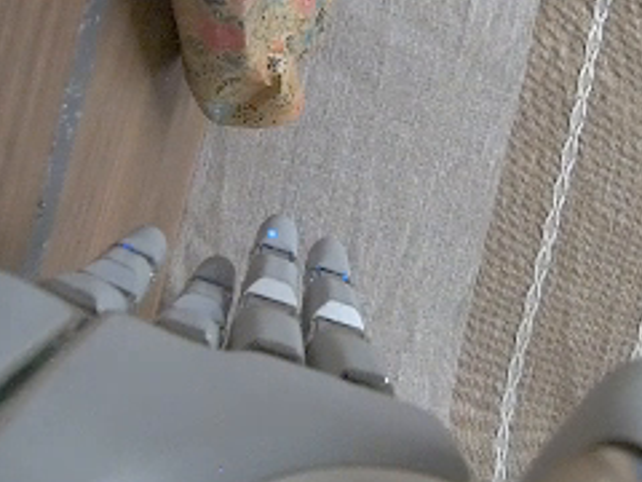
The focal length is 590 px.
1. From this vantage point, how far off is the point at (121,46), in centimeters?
about 27.9 cm
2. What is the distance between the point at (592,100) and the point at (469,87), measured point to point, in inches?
about 4.3 in
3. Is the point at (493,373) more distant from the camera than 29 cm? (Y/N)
Y
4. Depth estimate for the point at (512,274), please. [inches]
about 20.5 in
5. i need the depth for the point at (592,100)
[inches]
about 19.6 in
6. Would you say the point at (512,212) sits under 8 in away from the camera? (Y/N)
N
